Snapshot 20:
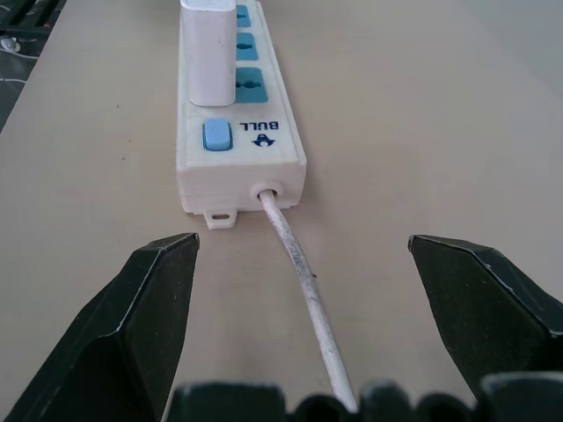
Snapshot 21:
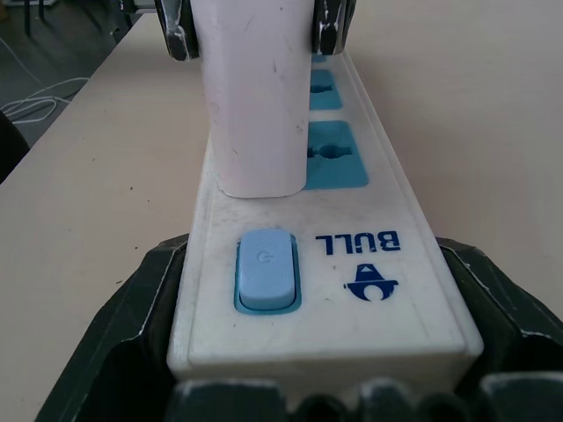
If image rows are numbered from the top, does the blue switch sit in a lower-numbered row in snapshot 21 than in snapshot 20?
no
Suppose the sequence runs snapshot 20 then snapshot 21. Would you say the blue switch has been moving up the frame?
no
